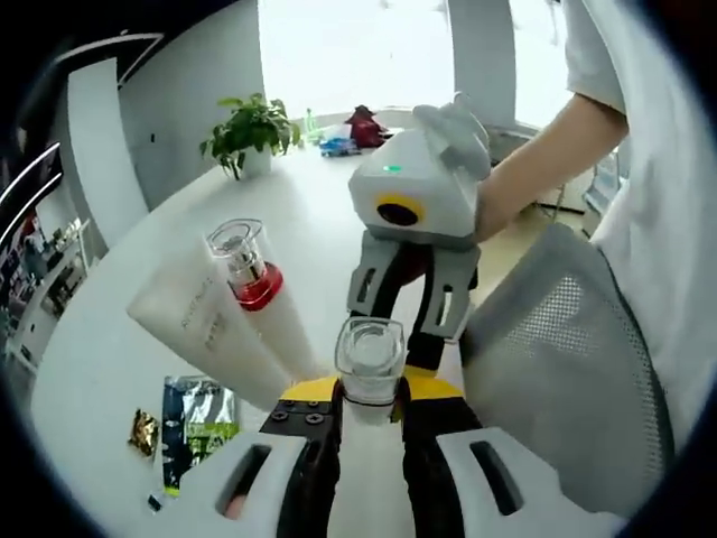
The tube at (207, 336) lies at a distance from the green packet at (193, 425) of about 190 millimetres.
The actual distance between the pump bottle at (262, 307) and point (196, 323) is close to 56 millimetres.
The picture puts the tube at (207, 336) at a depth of 96 millimetres.
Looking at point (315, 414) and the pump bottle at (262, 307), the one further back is the pump bottle at (262, 307).
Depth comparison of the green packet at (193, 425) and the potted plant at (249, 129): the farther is the potted plant.
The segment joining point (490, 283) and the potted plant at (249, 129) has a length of 1540 millimetres.
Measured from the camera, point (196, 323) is 91 millimetres away.
